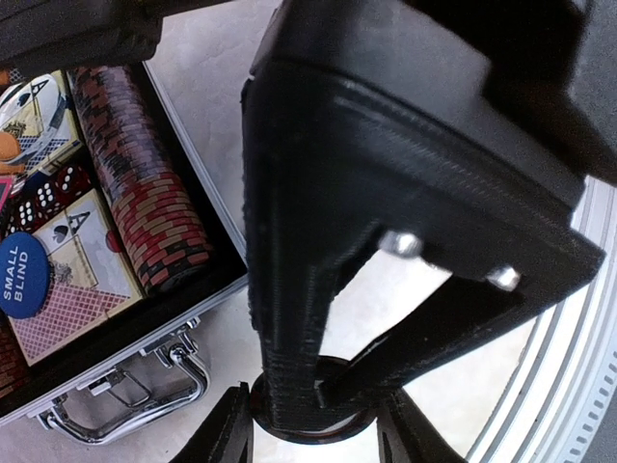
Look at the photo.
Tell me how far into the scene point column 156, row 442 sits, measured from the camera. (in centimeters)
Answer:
about 16.0 centimetres
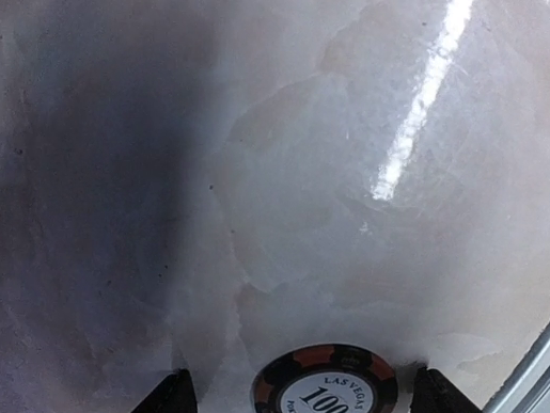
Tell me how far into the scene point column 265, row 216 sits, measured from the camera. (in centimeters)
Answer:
about 7.9 centimetres
